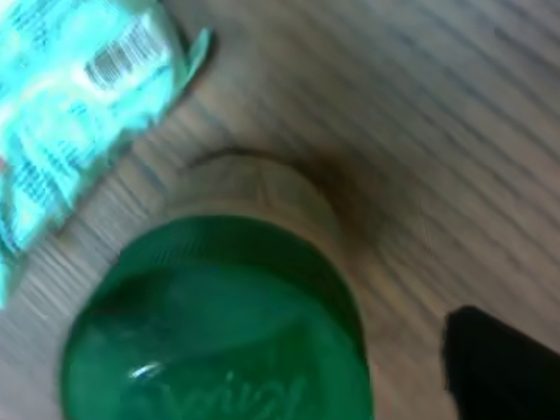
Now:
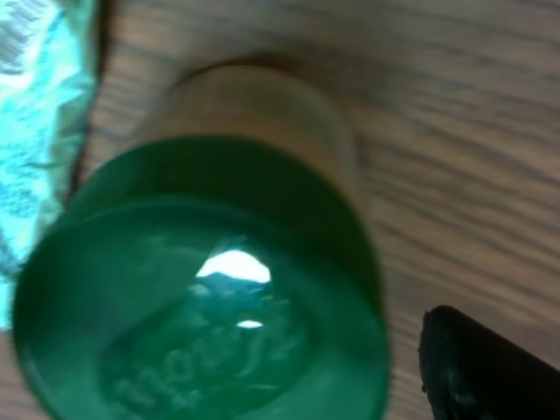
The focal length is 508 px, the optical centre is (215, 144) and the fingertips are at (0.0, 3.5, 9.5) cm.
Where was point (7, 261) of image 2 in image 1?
[3, 235]
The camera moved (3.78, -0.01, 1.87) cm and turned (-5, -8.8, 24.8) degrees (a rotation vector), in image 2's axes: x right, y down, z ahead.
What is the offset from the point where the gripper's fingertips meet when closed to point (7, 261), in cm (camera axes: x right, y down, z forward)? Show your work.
In image 1: (3, 235)
Lens distortion: small
Without the rotation = (3, 235) rotated by (5, 8.8, -24.8) degrees = (134, 247)
Parallax in x = 134 - 7 = 127 px
Pixels from centre = 134 - 215 = -81 px
Depth = (focal length * move right - pixels from centre * move ahead) / parallax = (508 * 3.78 - (-81) * 1.87) / 127 = (1920.24 - (-151.47)) / 127 = 2071.71 / 127 = 16.3 cm
Right of the camera = (x - centre x) * depth / focal length = (7 - 215) * 16.3 / 508 = -6.7 cm
Down from the camera = (y - centre y) * depth / focal length = (261 - 144) * 16.3 / 508 = 3.8 cm
Offset = (right, down, depth) - fingertips = (-6.7, 3.8, 16.3) - (0.0, 3.5, 9.5) = (-6.7, 0.3, 6.8) cm
Between the fingers? no
